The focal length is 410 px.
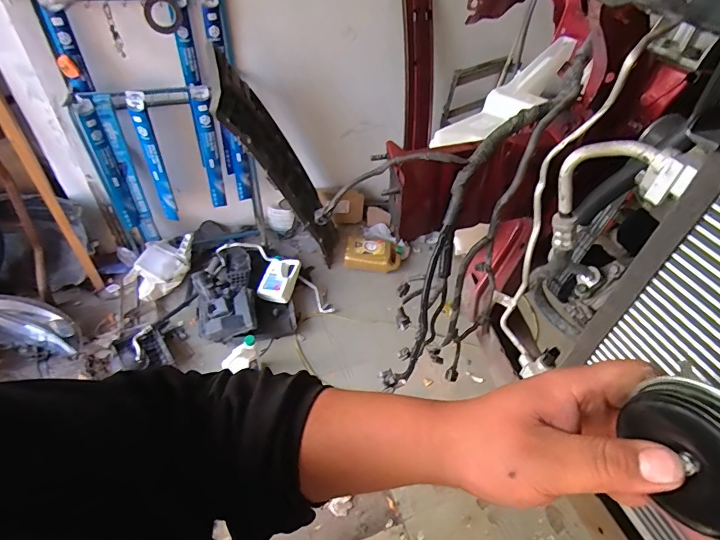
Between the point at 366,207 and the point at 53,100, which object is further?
the point at 366,207

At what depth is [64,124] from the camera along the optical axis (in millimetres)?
1394

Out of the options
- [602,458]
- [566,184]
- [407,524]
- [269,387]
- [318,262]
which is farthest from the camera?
[318,262]

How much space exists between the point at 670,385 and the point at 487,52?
2013 mm

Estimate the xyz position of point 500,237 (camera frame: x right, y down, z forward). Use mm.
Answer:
(229, -53, 676)

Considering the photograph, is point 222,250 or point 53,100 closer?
point 53,100

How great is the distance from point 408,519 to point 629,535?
111.7 cm

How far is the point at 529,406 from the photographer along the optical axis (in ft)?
0.82

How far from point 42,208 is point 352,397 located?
194.0 cm

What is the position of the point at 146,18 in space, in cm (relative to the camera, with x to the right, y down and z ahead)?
(-67.2, -79.1, 130.4)

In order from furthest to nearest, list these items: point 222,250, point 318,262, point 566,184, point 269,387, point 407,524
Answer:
point 318,262 > point 222,250 > point 407,524 > point 566,184 > point 269,387

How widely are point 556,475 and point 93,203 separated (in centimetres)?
200.2

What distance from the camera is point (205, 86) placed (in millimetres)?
1471

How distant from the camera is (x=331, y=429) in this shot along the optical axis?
0.30 metres

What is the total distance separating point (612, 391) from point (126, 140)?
1631mm

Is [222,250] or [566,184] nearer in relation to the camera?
[566,184]

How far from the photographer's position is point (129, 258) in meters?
1.91

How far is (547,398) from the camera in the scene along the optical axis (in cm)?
25.1

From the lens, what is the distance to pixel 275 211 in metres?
2.13

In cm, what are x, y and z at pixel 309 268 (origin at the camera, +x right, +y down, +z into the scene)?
(-25.8, -0.7, 211.1)

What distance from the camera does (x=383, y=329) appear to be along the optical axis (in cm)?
185.7

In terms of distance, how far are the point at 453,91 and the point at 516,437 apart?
190.0cm

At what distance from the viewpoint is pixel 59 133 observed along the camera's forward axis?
1.44 meters
